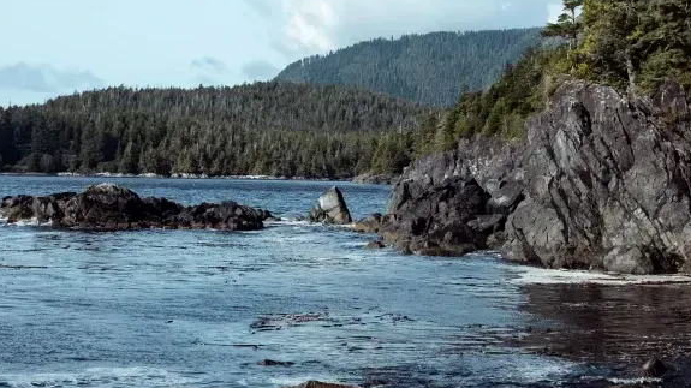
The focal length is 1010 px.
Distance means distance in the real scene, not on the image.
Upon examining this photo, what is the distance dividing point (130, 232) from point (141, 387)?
2131 inches

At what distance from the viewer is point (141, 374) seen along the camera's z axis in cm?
2180

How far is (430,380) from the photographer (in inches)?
800

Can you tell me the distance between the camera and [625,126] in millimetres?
47015

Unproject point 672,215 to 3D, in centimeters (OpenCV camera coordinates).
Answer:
(1425, 99, 4278)

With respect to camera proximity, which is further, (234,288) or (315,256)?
(315,256)

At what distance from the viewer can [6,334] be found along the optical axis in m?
27.3

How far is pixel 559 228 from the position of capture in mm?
45792

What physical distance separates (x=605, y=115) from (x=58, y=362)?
31.7 metres

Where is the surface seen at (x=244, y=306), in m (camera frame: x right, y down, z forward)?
(-3.17, 3.61, 33.47)

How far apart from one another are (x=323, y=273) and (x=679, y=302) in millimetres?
17951

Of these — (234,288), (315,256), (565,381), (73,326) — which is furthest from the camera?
(315,256)

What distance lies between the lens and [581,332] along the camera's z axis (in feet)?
84.4

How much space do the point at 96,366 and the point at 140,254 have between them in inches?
1301

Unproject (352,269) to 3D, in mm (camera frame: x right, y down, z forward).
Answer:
(387, 3402, 46142)

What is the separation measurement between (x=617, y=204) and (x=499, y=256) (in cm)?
835

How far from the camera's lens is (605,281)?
3785 centimetres

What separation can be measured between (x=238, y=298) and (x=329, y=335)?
9.62 m

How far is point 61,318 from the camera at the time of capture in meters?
30.3

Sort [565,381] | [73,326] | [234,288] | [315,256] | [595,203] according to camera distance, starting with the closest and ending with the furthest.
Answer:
[565,381] < [73,326] < [234,288] < [595,203] < [315,256]

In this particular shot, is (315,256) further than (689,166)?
Yes

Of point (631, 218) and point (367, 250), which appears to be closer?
point (631, 218)

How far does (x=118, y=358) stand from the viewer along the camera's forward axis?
23.7 metres
